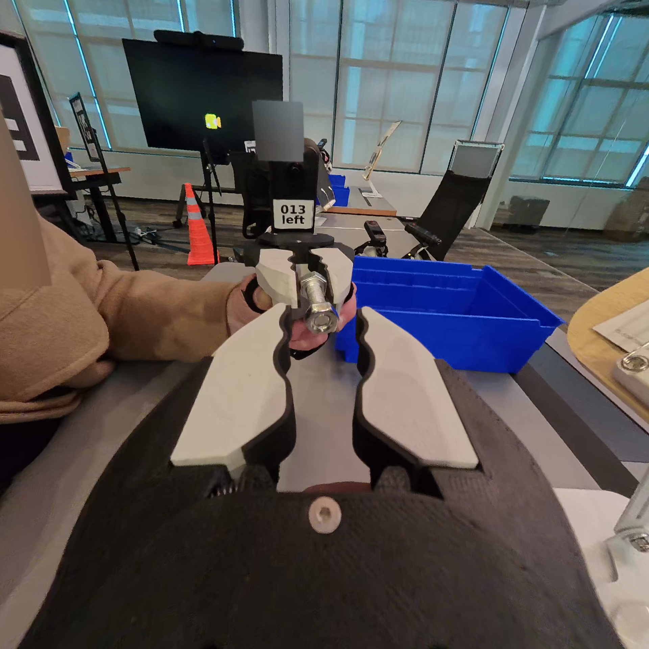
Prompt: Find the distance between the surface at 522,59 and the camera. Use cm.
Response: That's 369.1 centimetres.

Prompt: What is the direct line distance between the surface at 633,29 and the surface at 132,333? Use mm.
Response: I'd say 6831 millimetres.

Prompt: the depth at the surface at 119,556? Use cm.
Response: About 4.8 centimetres.

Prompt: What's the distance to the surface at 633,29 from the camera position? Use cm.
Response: Somewhere near 367.9 centimetres.

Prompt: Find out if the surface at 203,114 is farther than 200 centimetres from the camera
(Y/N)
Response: Y

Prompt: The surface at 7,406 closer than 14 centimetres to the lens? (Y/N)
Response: N

